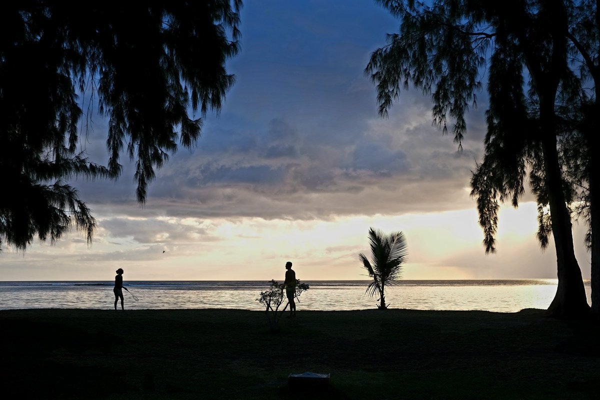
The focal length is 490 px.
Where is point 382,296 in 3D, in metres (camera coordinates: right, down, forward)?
(3.49, 4.10, 20.78)

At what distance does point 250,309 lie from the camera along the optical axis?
25.9 m

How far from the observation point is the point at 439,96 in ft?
53.0

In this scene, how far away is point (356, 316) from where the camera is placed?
55.7 ft

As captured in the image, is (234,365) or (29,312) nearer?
(234,365)

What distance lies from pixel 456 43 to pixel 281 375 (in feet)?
40.3

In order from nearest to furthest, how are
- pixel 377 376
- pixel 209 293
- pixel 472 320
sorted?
1. pixel 377 376
2. pixel 472 320
3. pixel 209 293

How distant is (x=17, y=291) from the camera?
58.5 metres

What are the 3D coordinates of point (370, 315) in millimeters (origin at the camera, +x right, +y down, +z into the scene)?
(2509, 4087, 17375)

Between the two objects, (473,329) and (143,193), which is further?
(473,329)

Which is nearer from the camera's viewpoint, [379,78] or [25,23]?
[25,23]

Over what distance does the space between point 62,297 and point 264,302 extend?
33.3 metres

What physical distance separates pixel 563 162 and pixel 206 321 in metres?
13.8

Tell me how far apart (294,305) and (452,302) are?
65.2ft

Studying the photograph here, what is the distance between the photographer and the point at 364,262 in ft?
68.3

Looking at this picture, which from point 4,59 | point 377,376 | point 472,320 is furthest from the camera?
point 472,320

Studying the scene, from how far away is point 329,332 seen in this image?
13219 mm

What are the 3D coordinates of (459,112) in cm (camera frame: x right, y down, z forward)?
(525, -289, 1611)

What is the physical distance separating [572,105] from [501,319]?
25.0ft

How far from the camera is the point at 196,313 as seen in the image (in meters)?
17.8

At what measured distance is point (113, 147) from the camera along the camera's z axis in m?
7.39

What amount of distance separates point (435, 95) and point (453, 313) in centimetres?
794

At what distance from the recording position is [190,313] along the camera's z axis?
57.6 ft
